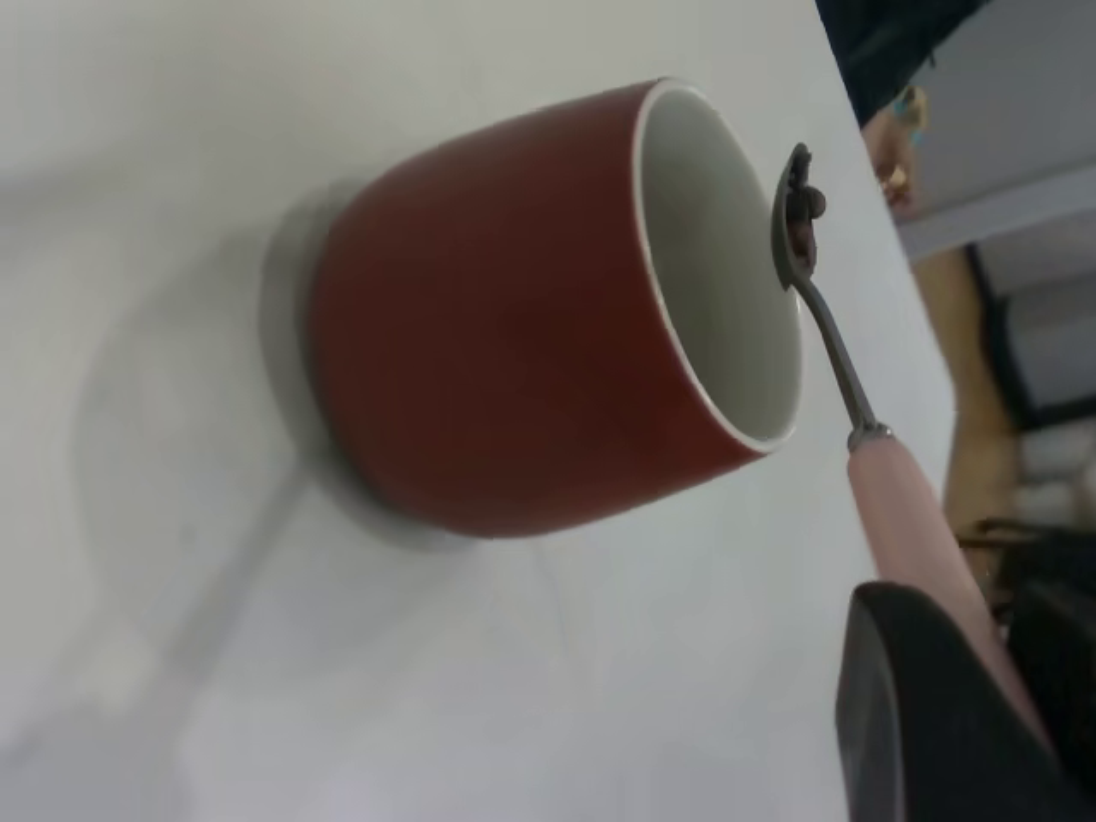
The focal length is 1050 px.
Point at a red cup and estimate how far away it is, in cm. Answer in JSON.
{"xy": [553, 321], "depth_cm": 19.4}
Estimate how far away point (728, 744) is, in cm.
35.7
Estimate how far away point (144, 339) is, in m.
0.20
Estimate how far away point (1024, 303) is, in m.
4.46
